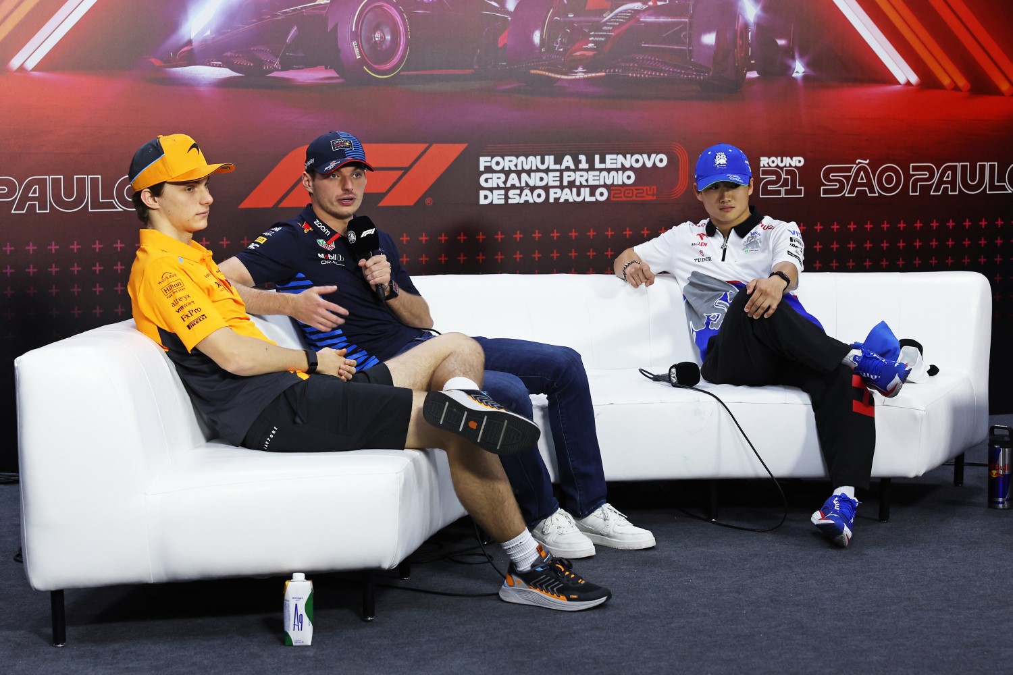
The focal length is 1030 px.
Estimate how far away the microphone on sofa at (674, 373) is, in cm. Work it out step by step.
Edge pixels: (639, 370), (700, 370)
True span: about 19.1 cm
Span in pixels = 700 - 639 = 61 px
Depth = focal length * true span / span in pixels = 1030 * 19.1 / 61 = 322.5 cm
